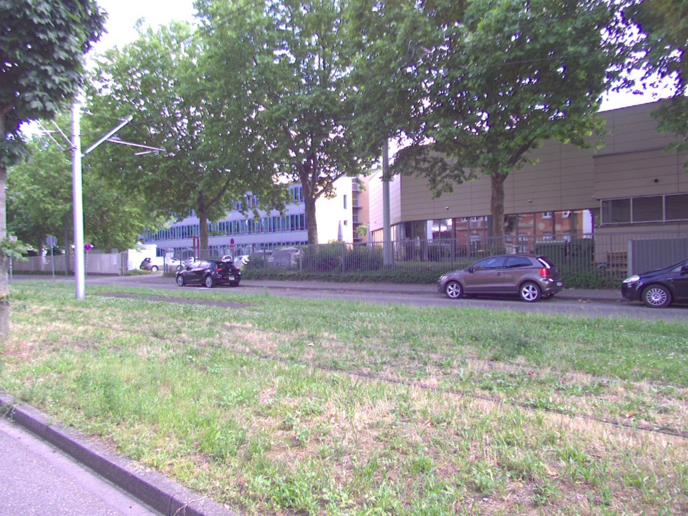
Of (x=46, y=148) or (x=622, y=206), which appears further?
(x=46, y=148)

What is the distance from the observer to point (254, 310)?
1214 centimetres

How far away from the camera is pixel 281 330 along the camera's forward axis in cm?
866

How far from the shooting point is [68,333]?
8.93 m

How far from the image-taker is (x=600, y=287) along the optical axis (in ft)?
55.6

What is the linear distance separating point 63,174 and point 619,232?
44630 millimetres

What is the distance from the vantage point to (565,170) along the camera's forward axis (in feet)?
81.3

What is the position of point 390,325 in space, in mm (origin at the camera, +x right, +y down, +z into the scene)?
(842, 1201, 8660)

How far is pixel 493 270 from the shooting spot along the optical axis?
1499cm

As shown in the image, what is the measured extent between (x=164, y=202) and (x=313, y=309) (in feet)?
76.0

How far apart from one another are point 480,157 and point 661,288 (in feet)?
24.3

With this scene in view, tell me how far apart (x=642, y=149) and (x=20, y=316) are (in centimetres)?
2578

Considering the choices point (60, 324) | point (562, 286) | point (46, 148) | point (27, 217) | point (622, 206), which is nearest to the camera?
point (60, 324)

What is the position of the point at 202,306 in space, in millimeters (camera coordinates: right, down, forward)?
(-4071, 1351, 13330)

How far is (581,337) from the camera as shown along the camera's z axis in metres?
7.50

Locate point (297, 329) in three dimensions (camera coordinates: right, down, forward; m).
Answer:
(-0.86, 1.28, 8.67)

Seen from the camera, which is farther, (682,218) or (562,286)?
(682,218)

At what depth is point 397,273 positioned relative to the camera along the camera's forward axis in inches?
879

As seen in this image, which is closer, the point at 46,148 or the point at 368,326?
the point at 368,326

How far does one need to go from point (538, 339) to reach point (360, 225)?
5806 cm

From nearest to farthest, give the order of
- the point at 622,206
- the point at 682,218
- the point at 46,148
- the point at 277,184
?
the point at 682,218 < the point at 622,206 < the point at 277,184 < the point at 46,148

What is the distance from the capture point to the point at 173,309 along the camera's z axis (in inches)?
488

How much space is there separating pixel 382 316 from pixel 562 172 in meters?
18.7
